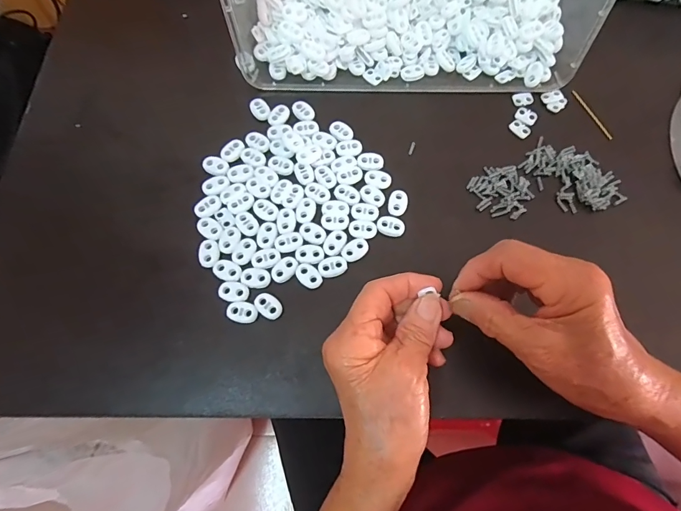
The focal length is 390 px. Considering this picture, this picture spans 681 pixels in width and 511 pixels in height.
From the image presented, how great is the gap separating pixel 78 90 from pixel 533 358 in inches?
17.06

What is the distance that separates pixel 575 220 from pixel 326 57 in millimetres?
261

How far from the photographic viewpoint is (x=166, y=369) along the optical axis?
282mm

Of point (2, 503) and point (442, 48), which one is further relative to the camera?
point (2, 503)

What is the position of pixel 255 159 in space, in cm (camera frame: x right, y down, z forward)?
(-7.2, -8.2, 33.9)

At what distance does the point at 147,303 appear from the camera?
30.3 centimetres

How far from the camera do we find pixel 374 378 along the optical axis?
20.8 cm

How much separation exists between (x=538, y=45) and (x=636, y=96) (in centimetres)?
9.9

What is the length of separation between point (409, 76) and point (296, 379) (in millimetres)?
281

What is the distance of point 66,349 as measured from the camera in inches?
11.42

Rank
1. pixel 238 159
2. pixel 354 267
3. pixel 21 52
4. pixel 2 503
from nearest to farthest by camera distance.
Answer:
pixel 354 267 → pixel 238 159 → pixel 2 503 → pixel 21 52

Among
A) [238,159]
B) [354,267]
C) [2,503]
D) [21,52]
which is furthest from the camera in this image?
[21,52]

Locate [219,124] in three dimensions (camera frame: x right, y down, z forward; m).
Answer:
(-0.106, -0.116, 0.355)

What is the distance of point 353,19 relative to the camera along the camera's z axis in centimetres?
35.1

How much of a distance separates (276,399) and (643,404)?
0.732ft

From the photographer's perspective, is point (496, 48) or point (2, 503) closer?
point (496, 48)

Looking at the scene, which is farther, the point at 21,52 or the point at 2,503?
the point at 21,52

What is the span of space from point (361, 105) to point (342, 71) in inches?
1.62

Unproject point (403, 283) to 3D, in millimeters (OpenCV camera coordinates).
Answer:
(40, 17, 239)

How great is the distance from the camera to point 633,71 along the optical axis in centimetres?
33.3

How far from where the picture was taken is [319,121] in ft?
1.15

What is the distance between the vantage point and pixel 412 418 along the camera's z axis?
0.20 m

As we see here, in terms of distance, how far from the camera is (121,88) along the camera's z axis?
1.224ft
